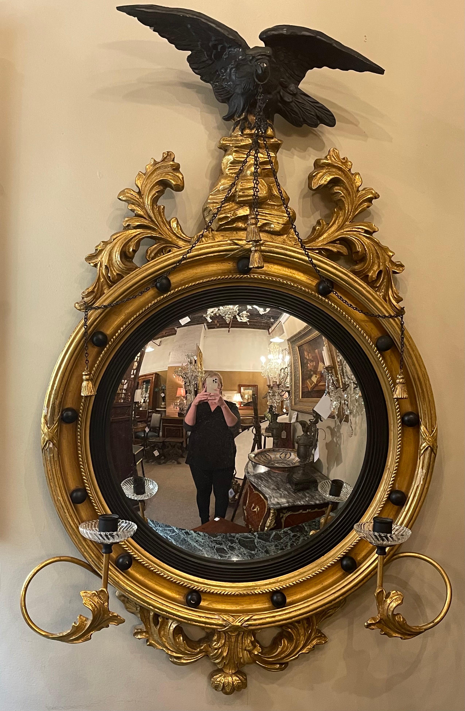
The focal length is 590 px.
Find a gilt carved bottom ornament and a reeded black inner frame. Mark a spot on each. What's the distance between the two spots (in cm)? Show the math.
Gilt carved bottom ornament: at (229, 643), depth ≈ 99.2 cm
Reeded black inner frame: at (315, 541), depth ≈ 101.7 cm
Offset in the image plane ≈ 22.2 cm
Depth offset = 101.7 - 99.2 = 2.5 cm
Straight-line distance = sqrt(offset in the image plane^2 + depth offset^2) = sqrt(22.2^2 + 2.5^2) = 22.3 cm
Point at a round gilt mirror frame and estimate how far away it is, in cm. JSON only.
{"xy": [280, 278], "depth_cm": 100.6}
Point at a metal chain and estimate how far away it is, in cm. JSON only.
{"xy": [316, 269], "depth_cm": 100.8}
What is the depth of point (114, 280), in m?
0.98
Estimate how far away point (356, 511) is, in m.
1.02
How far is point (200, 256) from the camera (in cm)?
98.6
